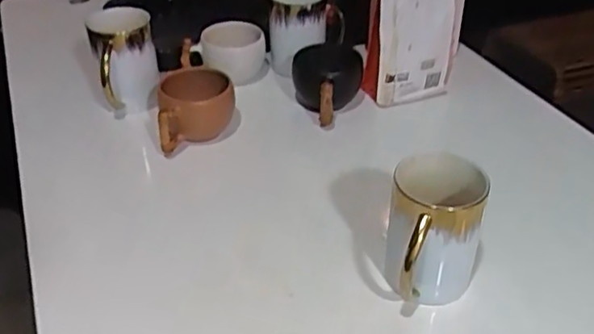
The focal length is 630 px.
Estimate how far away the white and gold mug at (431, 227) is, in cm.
50.0
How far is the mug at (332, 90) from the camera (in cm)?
74.4
